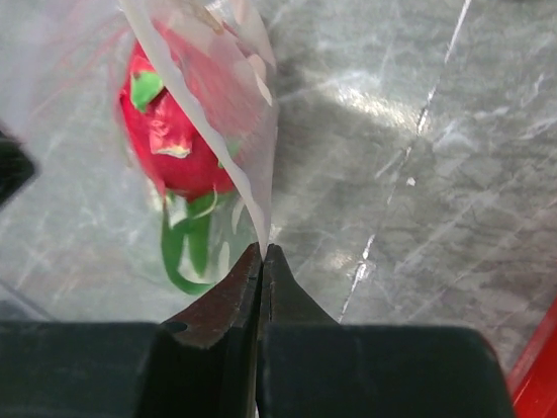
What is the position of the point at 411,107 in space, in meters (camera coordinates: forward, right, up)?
(0.253, 0.085, 0.065)

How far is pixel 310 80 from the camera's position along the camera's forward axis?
0.28 m

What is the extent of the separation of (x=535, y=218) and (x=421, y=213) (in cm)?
6.4

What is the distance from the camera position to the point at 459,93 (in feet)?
0.79

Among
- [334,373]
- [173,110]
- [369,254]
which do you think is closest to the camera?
[334,373]

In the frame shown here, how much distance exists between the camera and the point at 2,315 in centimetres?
43.8

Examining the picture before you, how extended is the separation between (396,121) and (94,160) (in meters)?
0.27

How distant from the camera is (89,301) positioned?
0.38 m

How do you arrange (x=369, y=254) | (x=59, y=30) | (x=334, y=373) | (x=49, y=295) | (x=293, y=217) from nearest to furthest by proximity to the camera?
(x=334, y=373)
(x=369, y=254)
(x=293, y=217)
(x=59, y=30)
(x=49, y=295)

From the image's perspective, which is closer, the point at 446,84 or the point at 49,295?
the point at 446,84

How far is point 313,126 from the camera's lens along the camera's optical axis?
0.28 metres

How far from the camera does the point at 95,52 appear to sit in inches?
14.08

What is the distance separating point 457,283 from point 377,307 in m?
0.05

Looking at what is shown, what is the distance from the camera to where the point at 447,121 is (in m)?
0.24

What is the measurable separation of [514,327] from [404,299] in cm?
6.5

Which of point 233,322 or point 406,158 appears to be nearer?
point 233,322

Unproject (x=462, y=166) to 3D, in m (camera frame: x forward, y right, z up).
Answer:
(0.243, 0.113, 0.026)

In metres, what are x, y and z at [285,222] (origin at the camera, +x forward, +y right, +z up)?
(0.294, 0.005, -0.010)

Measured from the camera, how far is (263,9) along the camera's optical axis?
289 mm

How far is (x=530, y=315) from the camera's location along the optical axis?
23.4 cm

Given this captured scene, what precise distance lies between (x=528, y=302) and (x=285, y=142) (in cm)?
18.5

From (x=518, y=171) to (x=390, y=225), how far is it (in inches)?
3.18
